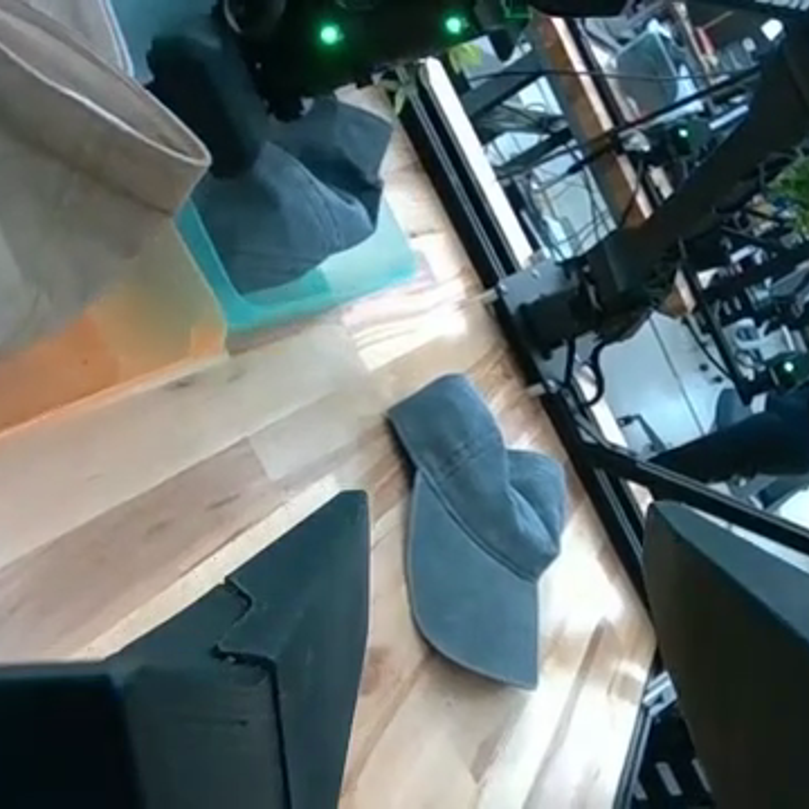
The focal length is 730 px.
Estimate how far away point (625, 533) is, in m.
0.817
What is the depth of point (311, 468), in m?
0.454
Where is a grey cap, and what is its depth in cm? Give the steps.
Pixel: (470, 529)
Edges: (467, 377), (504, 682)
Apparent span = √((504 − 467)² + (682 − 377)²) = 307 px
True span ≈ 21.8 cm
Distance = focal length × true span ÷ apparent span = 730 × 21.8 ÷ 307 = 51.8 cm
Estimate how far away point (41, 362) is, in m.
0.327
